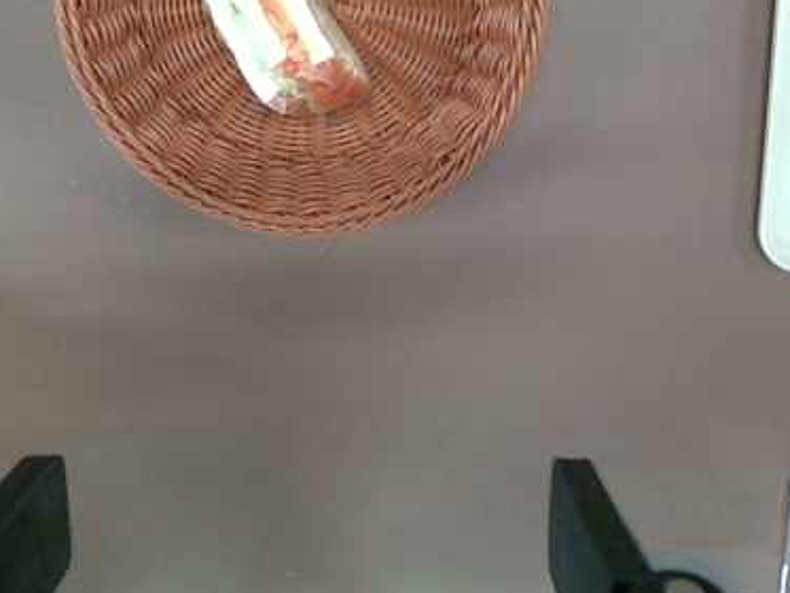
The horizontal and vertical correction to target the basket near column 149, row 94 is 13 centimetres left and 6 centimetres up.
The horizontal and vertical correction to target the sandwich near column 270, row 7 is 4 centimetres left and 11 centimetres up.
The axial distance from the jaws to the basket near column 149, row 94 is 38 centimetres.
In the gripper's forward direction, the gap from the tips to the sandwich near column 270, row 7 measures 30 centimetres.
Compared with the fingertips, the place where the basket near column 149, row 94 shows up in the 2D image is higher.
